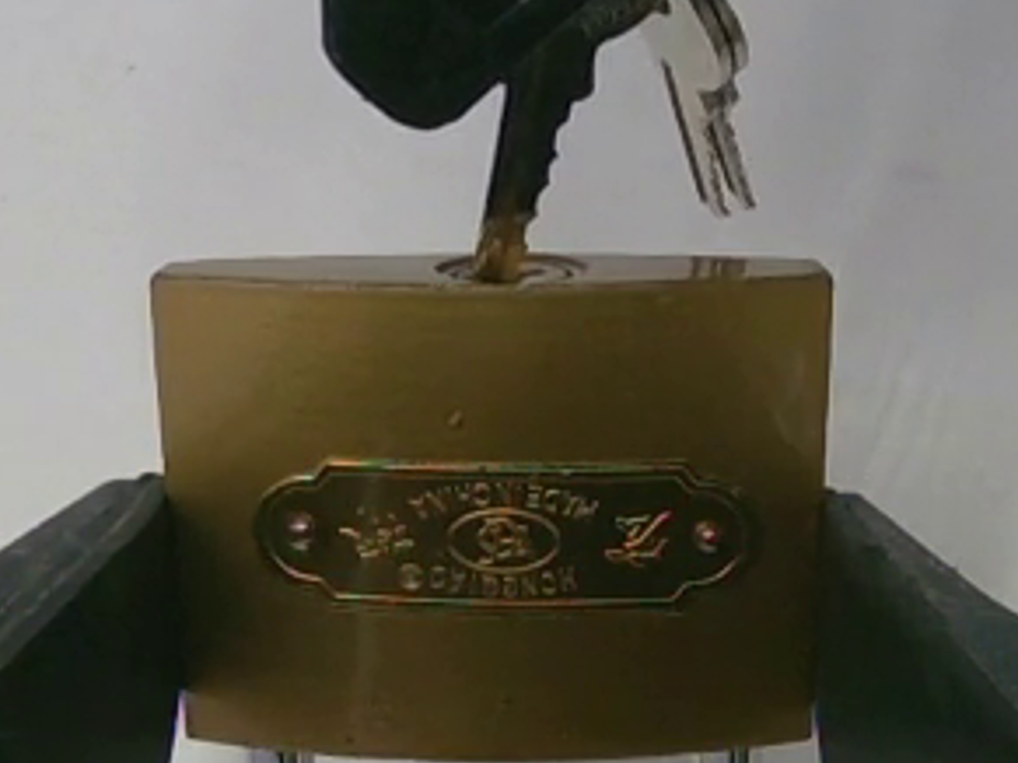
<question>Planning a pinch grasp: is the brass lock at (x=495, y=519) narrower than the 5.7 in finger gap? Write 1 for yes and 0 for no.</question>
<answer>1</answer>
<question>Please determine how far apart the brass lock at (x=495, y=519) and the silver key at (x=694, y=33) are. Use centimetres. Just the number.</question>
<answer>5.2</answer>
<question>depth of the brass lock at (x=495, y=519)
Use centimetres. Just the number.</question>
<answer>13.1</answer>
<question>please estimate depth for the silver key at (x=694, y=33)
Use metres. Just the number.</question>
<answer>0.135</answer>
